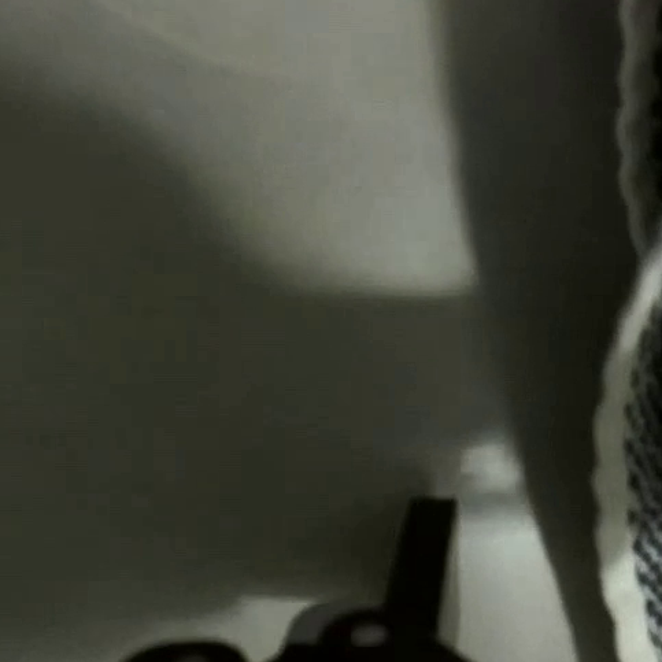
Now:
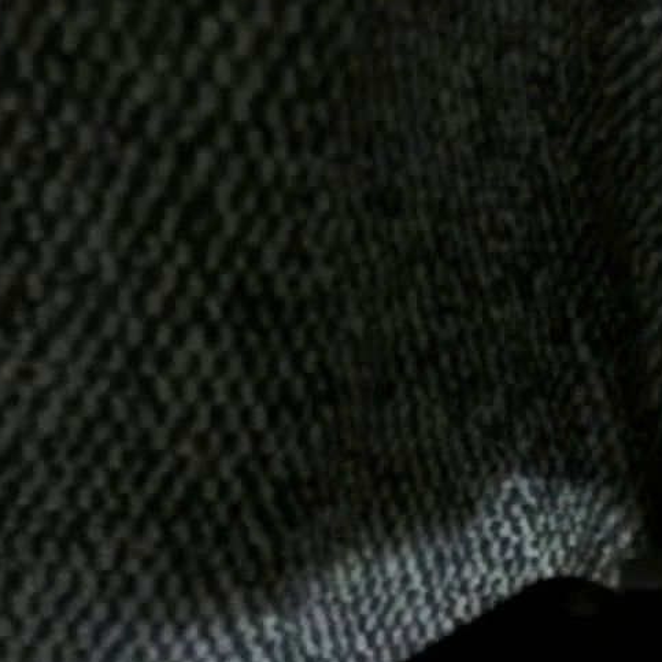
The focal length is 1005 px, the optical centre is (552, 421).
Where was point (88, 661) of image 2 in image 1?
out of view
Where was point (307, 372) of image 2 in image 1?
out of view
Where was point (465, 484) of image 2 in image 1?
out of view
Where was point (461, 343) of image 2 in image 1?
out of view
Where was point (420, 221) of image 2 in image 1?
out of view
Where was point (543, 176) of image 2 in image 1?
out of view
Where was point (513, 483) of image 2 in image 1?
out of view
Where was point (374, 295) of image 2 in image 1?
out of view
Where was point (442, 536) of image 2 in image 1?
out of view
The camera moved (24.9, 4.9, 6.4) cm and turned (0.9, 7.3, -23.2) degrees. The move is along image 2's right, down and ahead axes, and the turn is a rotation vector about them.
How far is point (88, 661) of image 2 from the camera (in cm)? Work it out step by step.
Match in image 1: out of view, so can't triangulate
Depth by eye ≈ 15.0 cm
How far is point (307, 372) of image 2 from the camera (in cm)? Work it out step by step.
Match in image 1: out of view, so can't triangulate
Depth by eye ≈ 15.9 cm
